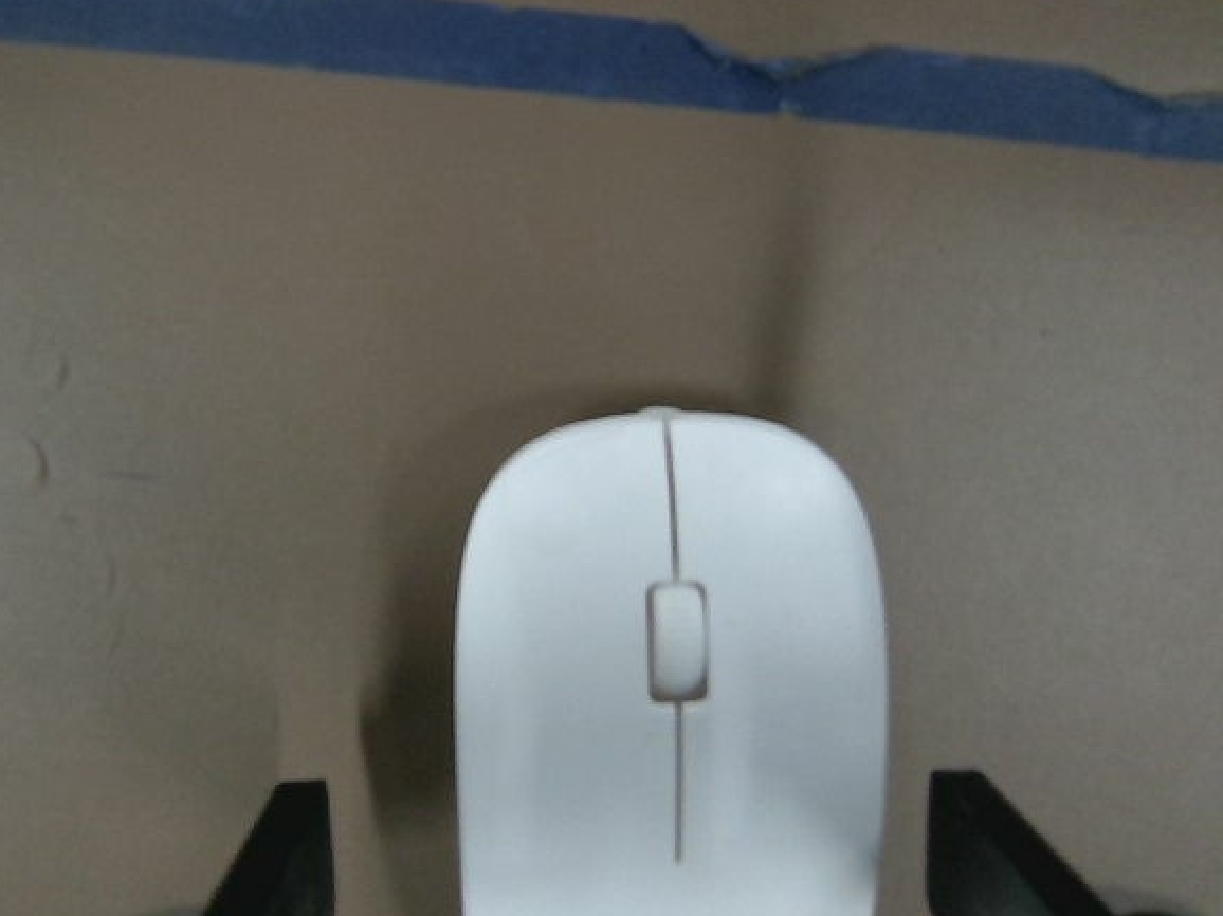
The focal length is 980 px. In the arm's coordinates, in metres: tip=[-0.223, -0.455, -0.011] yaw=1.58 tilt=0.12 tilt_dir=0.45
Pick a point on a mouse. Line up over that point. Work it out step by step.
Mouse: pixel (669, 675)
Spot straight below the gripper: (623, 800)
Gap right in the picture: about 0.004 m
Gap up in the picture: about 0.034 m
Picture right, in the arm's axes = (cos(yaw), sin(yaw)) = (cos(1.58), sin(1.58)) = (-0.009, 1.000)
Picture up, in the arm's axes = (-sin(yaw), cos(yaw)) = (-1.000, -0.009)
Move = gap right * picture right + gap up * picture up = 0.004 * (-0.009, 1.000) + 0.034 * (-1.000, -0.009) = (-0.034, 0.004) m
New position = tip + move = (-0.223, -0.455) + (-0.034, 0.004) = (-0.257, -0.451) m
Length of the move = sqrt((-0.034)^2 + 0.004^2) = 0.034 m
Lined up to begin with (within 0.02 m)? 0.034 >= 0.02, so no
